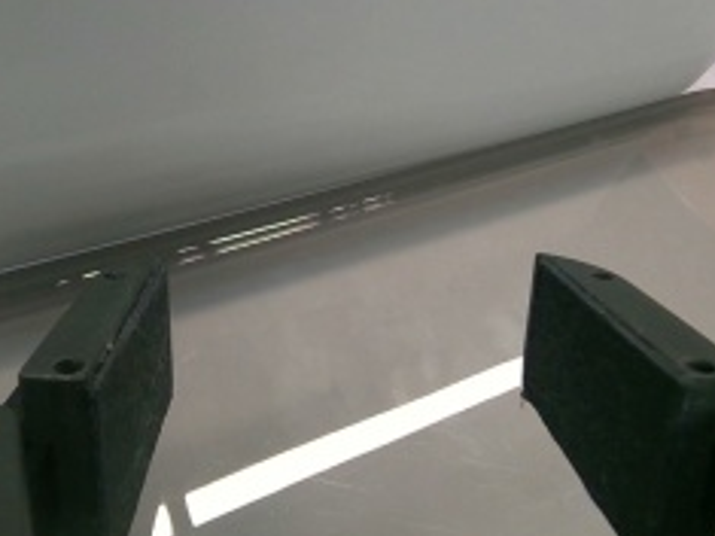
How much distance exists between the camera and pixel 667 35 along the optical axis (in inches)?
7.90

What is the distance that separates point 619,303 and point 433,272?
0.282 feet

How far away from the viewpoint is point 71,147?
12.0cm

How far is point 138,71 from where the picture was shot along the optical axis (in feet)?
0.372

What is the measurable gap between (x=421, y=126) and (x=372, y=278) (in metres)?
0.042

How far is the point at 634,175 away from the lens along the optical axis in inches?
8.56

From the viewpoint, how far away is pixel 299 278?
16.1cm

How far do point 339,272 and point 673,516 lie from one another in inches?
3.98

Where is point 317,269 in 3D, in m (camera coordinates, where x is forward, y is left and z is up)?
(0.164, 0.010, 0.000)

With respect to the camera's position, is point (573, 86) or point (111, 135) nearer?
point (111, 135)

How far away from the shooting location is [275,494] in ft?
0.420

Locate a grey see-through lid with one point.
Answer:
(701,205)

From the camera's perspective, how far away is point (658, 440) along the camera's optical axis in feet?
0.246

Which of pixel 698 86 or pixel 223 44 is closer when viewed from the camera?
pixel 223 44

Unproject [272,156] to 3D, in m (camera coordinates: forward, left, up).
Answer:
(0.153, 0.020, 0.026)

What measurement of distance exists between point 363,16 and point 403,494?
0.095 metres

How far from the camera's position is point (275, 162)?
15.5cm

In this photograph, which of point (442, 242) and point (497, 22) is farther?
point (442, 242)
